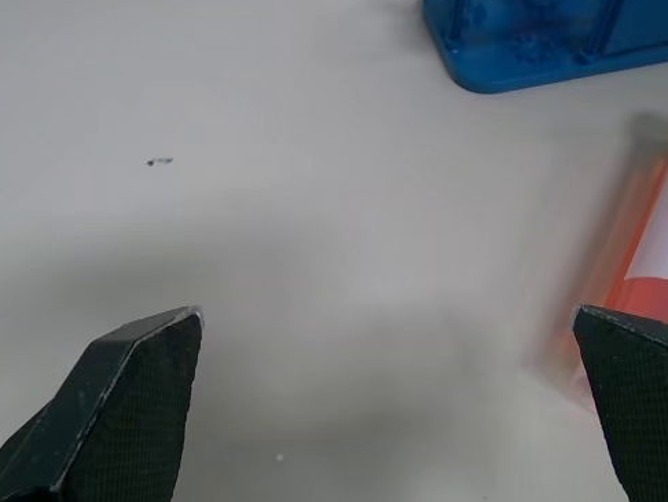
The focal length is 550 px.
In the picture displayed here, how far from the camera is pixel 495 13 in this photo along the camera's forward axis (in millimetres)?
211

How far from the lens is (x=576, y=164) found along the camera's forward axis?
0.198 metres

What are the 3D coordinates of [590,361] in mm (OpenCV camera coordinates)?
(46, 20, 96)

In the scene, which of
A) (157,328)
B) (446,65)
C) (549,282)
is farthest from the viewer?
(446,65)

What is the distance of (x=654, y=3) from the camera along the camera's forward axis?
0.672ft

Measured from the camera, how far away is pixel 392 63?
239mm

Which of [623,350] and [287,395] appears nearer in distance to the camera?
[623,350]

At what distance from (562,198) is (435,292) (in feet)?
0.200

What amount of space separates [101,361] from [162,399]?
14 mm

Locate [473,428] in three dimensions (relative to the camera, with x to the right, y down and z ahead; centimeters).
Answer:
(3.7, 4.7, 14.2)

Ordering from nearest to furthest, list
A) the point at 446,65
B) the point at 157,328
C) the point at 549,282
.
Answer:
1. the point at 157,328
2. the point at 549,282
3. the point at 446,65

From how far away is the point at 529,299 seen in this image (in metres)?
0.166

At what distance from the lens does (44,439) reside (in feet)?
0.197

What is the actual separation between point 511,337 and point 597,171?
0.257 ft

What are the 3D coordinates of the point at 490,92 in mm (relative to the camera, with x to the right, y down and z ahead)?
(63, -64, 223)

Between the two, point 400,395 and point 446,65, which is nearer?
point 400,395

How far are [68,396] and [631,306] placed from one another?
140 mm

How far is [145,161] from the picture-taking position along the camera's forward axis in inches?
8.36

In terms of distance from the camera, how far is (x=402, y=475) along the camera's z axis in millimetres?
135

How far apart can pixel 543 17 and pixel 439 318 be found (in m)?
0.130

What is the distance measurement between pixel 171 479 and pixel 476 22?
0.199 metres

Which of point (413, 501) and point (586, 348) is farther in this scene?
point (413, 501)

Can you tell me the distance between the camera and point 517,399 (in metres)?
0.146
